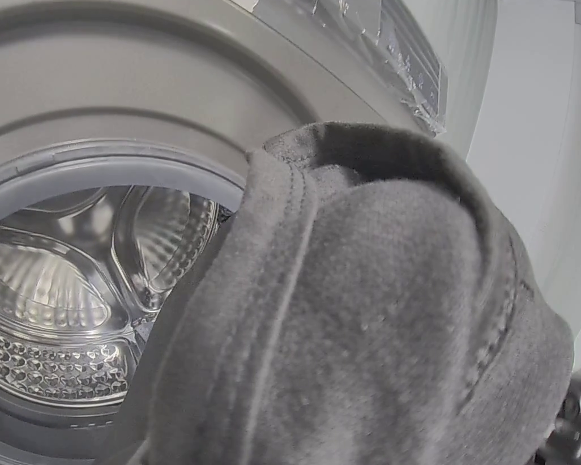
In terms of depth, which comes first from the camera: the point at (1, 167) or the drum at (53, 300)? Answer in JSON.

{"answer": "point at (1, 167)"}

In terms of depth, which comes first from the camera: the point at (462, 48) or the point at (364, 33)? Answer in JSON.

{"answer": "point at (364, 33)"}

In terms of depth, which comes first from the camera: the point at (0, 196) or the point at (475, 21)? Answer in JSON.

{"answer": "point at (0, 196)"}

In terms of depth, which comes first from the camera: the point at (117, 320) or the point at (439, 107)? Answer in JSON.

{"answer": "point at (439, 107)"}

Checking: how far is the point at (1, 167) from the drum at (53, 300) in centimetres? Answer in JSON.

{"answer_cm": 41}

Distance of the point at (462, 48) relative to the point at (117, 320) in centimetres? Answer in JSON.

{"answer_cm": 224}

